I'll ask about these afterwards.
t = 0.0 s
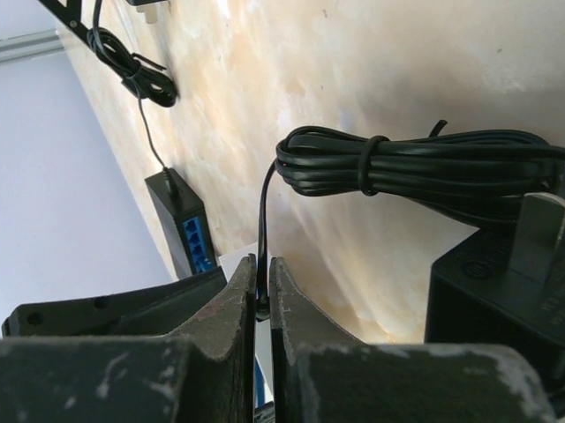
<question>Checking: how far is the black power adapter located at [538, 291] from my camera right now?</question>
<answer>It's roughly 67 millimeters from the lens.</answer>
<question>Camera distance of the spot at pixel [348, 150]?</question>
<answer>The camera is 98 millimeters from the spot at pixel [348, 150].</answer>
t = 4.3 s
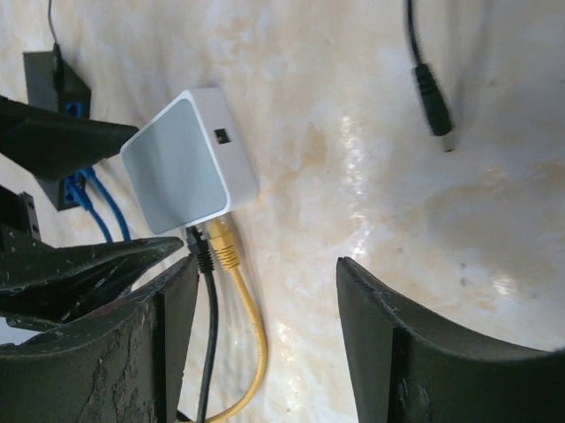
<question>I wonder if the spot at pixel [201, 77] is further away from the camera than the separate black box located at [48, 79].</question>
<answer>No.</answer>
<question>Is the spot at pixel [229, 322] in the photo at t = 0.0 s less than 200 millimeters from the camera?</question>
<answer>Yes.</answer>
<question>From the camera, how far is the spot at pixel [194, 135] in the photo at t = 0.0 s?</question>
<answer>That's 261 millimeters.</answer>
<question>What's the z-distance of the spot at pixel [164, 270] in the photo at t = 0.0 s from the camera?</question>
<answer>The depth is 784 millimeters.</answer>
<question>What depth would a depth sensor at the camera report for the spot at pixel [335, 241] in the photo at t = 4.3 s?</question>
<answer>Somewhere near 194 millimeters.</answer>
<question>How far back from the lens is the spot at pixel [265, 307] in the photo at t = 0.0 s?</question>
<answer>Roughly 106 millimeters from the viewpoint.</answer>
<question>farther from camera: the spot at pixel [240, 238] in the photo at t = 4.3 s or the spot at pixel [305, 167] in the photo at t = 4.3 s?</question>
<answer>That's the spot at pixel [240, 238] in the photo at t = 4.3 s.</answer>
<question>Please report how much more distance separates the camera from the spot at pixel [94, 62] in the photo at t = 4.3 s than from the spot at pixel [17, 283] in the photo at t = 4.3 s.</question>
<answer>The spot at pixel [94, 62] in the photo at t = 4.3 s is 133 millimeters farther back.</answer>
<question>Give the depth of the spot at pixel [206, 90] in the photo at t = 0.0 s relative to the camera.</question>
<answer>Roughly 213 millimeters from the viewpoint.</answer>
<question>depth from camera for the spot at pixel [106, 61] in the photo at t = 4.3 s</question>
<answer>Looks like 287 millimeters.</answer>
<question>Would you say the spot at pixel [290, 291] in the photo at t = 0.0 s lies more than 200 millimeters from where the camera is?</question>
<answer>No.</answer>
